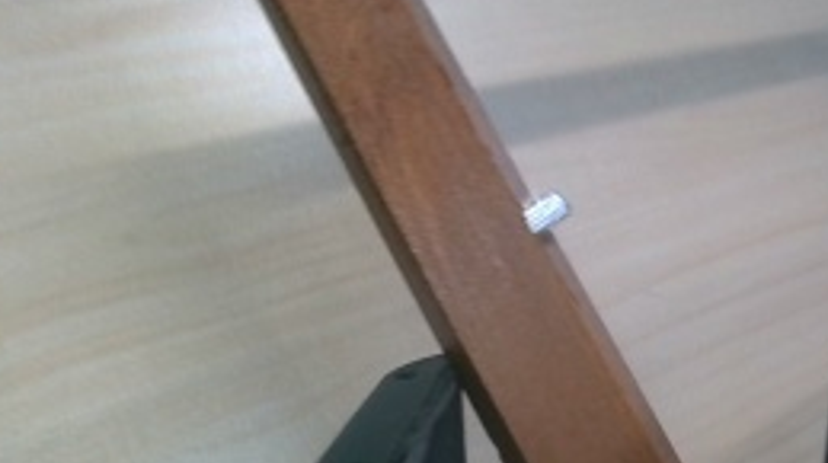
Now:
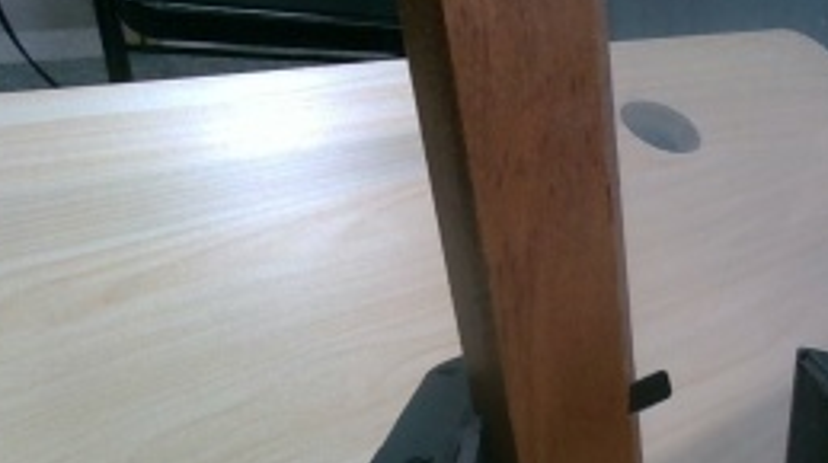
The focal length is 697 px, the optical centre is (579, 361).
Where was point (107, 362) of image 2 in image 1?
[95, 111]
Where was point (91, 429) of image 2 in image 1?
[73, 192]
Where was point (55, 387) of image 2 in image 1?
[26, 135]
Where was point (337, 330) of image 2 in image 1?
hidden
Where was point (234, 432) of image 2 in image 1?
[261, 216]
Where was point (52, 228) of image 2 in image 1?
out of view
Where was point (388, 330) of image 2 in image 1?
hidden
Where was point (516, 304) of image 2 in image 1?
moved
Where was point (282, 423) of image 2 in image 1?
[323, 212]
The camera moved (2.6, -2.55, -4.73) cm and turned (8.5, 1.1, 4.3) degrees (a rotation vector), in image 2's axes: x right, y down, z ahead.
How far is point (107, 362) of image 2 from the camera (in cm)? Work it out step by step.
In image 1: (95, 111)
Lens distortion: small
With the camera's turn undone = (95, 111) rotated by (-8.5, -1.1, -4.3) degrees = (80, 256)
Shift in y = 256 - 362 = -106 px
Pixels from centre = 256 - 361 = -105 px
Depth = (focal length * move down - pixels from centre * move ahead) / shift = (697 * (-2.55) - (-105) * (-4.73)) / (-106) = (-1777.35 - 496.65) / (-106) = -2274 / (-106) = 21.5 cm
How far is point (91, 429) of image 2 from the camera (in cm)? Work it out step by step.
In image 1: (73, 192)
Lens distortion: small
With the camera's turn undone = (73, 192) rotated by (-8.5, -1.1, -4.3) degrees = (56, 335)
Shift in y = 335 - 429 = -94 px
Pixels from centre = 335 - 361 = -26 px
Depth = (focal length * move down - pixels from centre * move ahead) / shift = (697 * (-2.55) - (-26) * (-4.73)) / (-94) = (-1777.35 - 122.98) / (-94) = -1900.33 / (-94) = 20.2 cm
